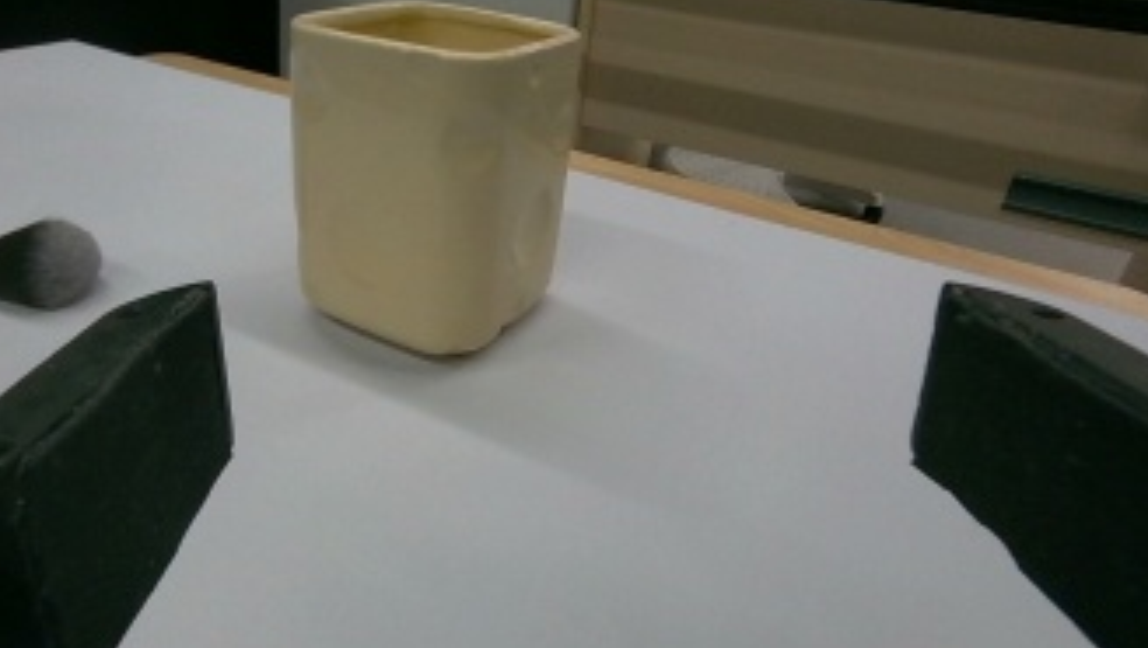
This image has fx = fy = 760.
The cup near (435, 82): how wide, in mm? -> ~95 mm.
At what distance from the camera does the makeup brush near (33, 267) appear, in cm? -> ~27.3 cm.
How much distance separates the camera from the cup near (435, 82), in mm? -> ~220 mm.
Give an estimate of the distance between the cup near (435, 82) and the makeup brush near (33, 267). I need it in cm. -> ~16.8 cm.
